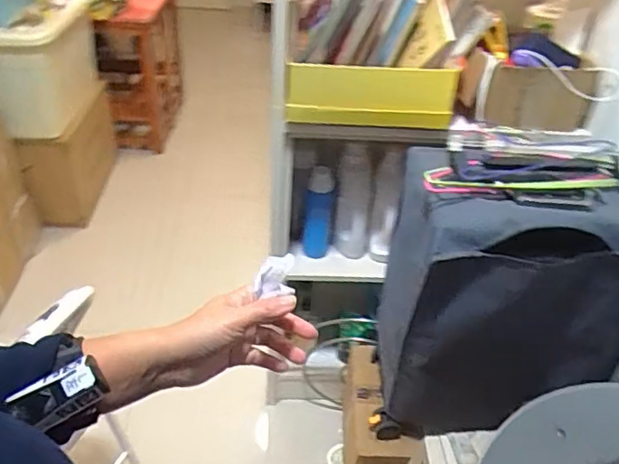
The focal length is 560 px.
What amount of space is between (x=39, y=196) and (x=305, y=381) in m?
1.13

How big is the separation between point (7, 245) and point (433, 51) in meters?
1.36

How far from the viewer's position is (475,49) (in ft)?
3.30

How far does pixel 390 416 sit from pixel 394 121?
59.1cm

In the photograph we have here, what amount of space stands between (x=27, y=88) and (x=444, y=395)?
1466 mm

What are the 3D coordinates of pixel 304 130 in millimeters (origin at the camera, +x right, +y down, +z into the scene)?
(-10, -189, 1035)

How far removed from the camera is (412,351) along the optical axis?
97.4cm

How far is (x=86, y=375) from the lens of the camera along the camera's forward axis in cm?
40.2

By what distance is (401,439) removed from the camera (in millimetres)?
1135

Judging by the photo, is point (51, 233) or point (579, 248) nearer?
point (579, 248)

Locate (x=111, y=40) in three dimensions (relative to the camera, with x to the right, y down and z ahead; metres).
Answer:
(-0.846, -0.821, 2.378)

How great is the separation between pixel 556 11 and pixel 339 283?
78.9cm

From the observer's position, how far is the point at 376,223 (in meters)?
1.32

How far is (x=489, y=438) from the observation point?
0.62 meters

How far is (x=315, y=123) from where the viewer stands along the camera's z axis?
1.01m

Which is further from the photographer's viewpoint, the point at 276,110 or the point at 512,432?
the point at 276,110

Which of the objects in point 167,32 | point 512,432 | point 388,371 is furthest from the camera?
point 167,32

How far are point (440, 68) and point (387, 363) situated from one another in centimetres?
54.3

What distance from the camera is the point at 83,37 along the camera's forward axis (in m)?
2.02

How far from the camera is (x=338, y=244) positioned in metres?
1.34

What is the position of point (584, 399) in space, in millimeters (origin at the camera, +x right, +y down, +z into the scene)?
(308, 188, 624)

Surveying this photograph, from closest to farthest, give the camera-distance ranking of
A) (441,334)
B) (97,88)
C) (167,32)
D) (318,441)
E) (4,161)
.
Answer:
(441,334)
(318,441)
(4,161)
(97,88)
(167,32)

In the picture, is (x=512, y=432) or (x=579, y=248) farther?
(x=579, y=248)
